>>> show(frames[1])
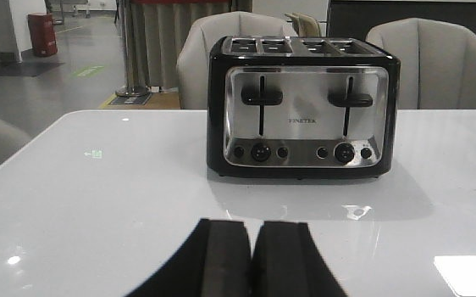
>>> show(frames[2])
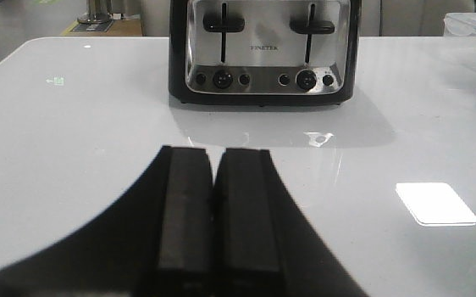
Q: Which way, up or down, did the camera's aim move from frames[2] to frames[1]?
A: Up
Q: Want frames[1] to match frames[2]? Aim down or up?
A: Down
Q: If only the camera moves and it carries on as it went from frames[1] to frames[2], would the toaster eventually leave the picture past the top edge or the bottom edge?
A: The top edge
